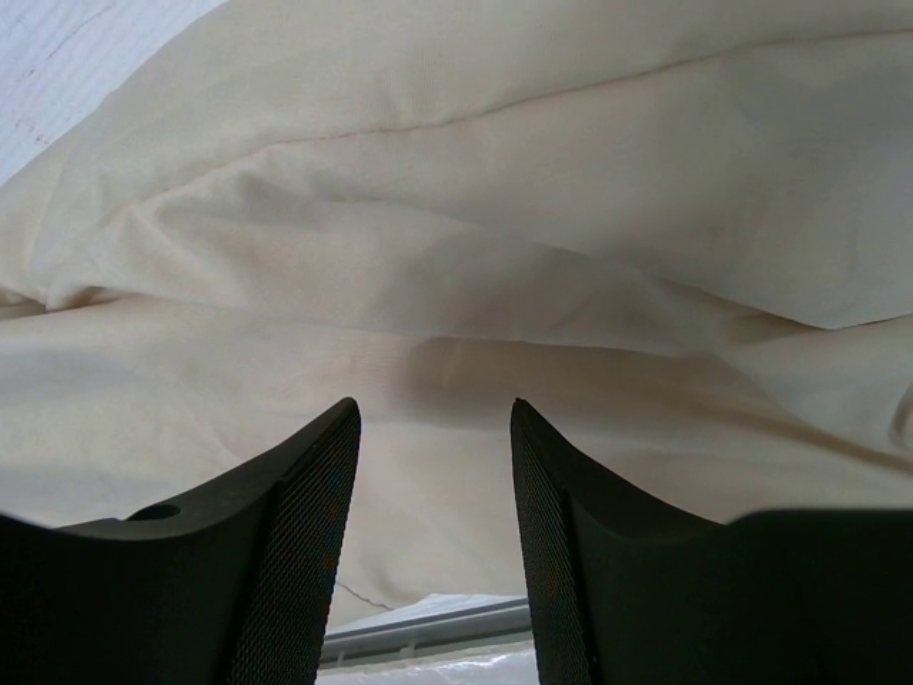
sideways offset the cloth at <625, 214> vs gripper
Right by 3.4 cm
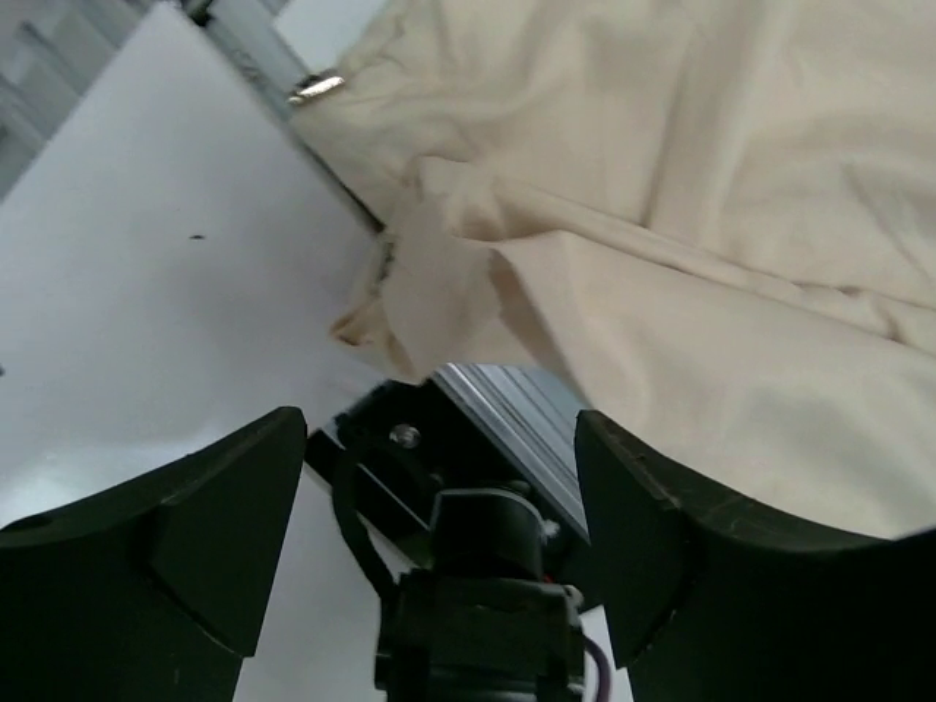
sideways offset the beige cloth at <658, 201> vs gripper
Right by 9.5 cm
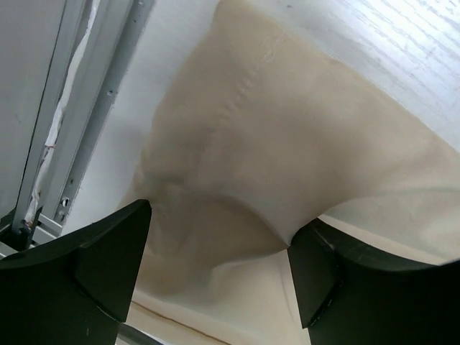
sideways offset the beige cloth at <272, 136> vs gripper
Right by 2.7 cm
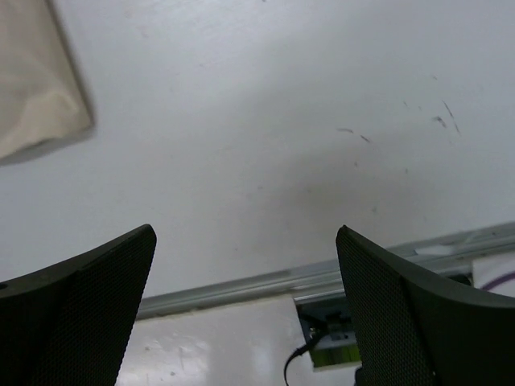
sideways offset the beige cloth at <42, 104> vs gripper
Left by 20.7 cm
